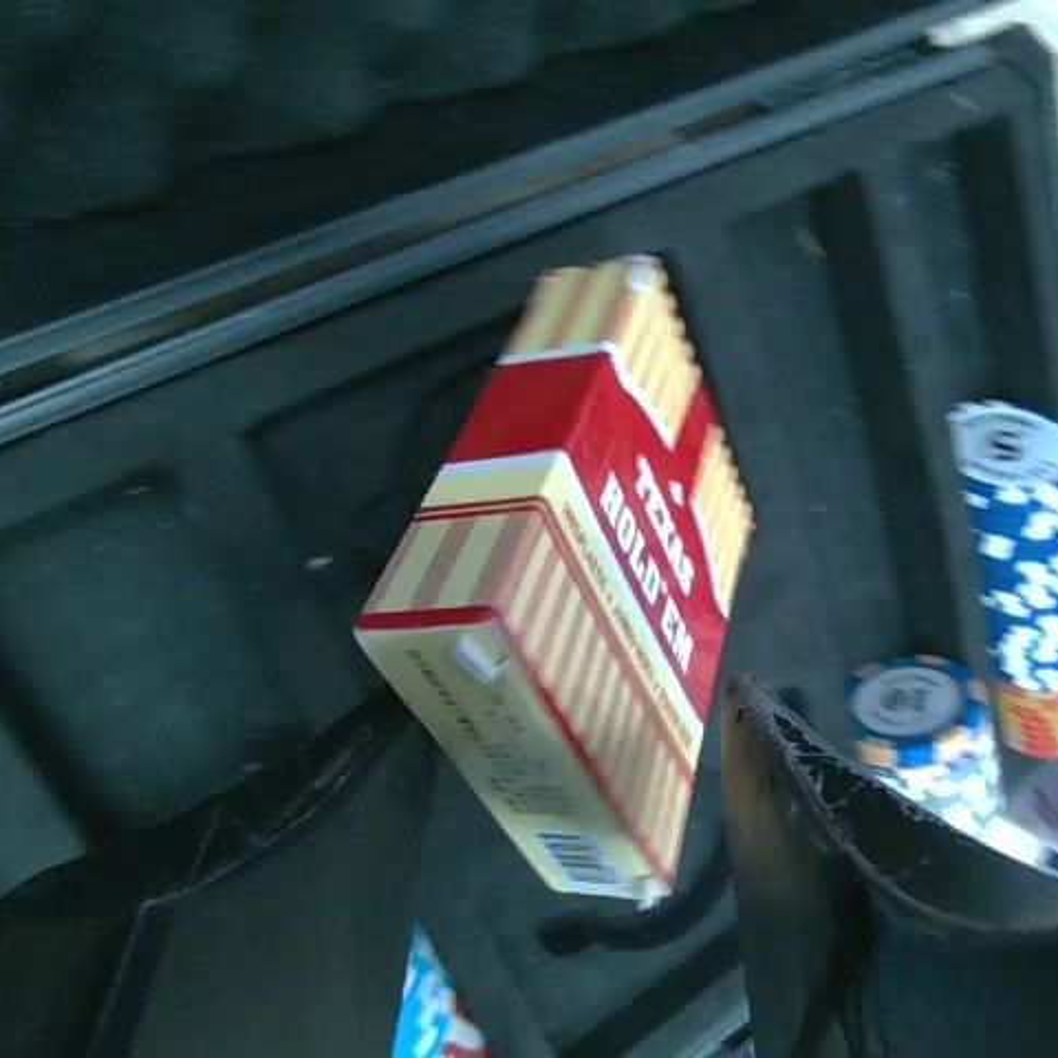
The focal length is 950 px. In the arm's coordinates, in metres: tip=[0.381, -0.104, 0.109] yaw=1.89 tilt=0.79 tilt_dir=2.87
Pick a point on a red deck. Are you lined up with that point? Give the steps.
Red deck: pixel (560, 560)
Going straight down, the gripper lands at: (579, 698)
Gap right in the picture ≈ -0.010 m
Gap up in the picture ≈ 0.027 m
Picture right, in the arm's axes = (cos(yaw), sin(yaw)) = (cos(1.89), sin(1.89)) = (-0.314, 0.949)
Picture up, in the arm's axes = (-sin(yaw), cos(yaw)) = (-0.949, -0.314)
Move = gap right * picture right + gap up * picture up = -0.010 * (-0.314, 0.949) + 0.027 * (-0.949, -0.314) = (-0.022, -0.018) m
New position = tip + move = (0.381, -0.104) + (-0.022, -0.018) = (0.359, -0.122) m
Length of the move = sqrt((-0.022)^2 + (-0.018)^2) = 0.028 m
Lined up (within 0.02 m)? 0.028 >= 0.02, so no
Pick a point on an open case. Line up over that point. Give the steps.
Open case: pixel (100, 640)
Going straight down, the gripper lands at: (579, 698)
Gap right in the picture ≈ -0.065 m
Gap up in the picture ≈ 0.001 m
Picture right, in the arm's axes = (cos(yaw), sin(yaw)) = (cos(1.89), sin(1.89)) = (-0.314, 0.949)
Picture up, in the arm's axes = (-sin(yaw), cos(yaw)) = (-0.949, -0.314)
Move = gap right * picture right + gap up * picture up = -0.065 * (-0.314, 0.949) + 0.001 * (-0.949, -0.314) = (0.019, -0.062) m
New position = tip + move = (0.381, -0.104) + (0.019, -0.062) = (0.400, -0.166) m
Length of the move = sqrt(0.019^2 + (-0.062)^2) = 0.065 m
Lined up already (within 0.02 m)? 0.065 >= 0.02, so no
